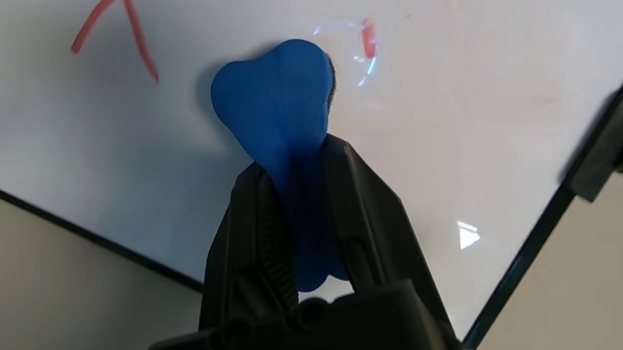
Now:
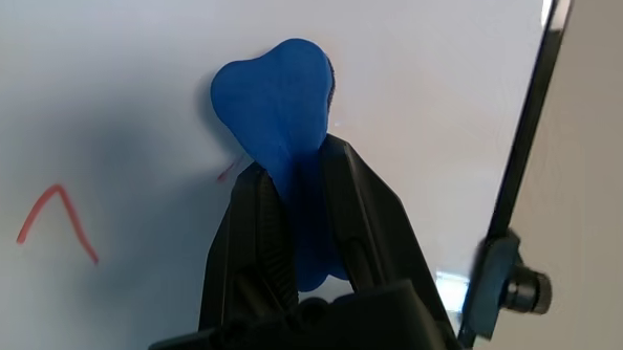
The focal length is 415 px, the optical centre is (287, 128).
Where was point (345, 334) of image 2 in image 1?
on the gripper
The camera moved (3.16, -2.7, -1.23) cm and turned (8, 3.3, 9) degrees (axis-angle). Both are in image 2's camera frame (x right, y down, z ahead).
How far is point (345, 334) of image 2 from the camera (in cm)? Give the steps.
Same point in image 1: it moves with the camera, so can't triangulate
Depth by eye ~ 6.3 cm
